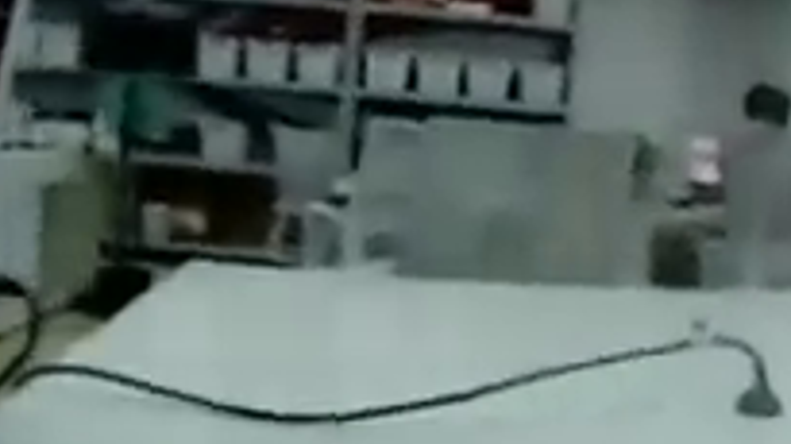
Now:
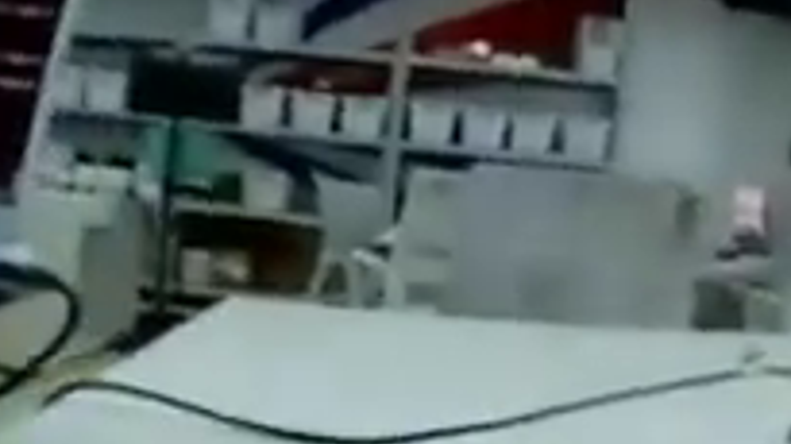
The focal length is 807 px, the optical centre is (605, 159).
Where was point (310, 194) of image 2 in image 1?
[267, 144]
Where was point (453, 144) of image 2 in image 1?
[409, 91]
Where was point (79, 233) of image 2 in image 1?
[39, 190]
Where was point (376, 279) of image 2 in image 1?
[333, 232]
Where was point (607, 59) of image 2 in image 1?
[562, 5]
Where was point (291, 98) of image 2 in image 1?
[246, 48]
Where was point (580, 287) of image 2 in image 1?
[534, 241]
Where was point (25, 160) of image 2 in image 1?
out of view
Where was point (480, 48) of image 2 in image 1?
out of view
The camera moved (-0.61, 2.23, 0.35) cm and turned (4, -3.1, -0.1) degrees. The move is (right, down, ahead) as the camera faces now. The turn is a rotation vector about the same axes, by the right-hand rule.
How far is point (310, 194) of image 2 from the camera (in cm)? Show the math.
Same point in image 1: (267, 144)
Lens distortion: too large to triangulate
Depth by eye ≈ 502.6 cm
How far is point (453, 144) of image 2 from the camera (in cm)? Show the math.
Same point in image 1: (409, 91)
Lens distortion: small
Corrected for the turn = (409, 91) rotated by (-4, 3.1, 0.1) degrees = (455, 148)
Parallax in y = 148 − 144 = 4 px, too small to triangulate
Depth by eye ≈ 509.7 cm
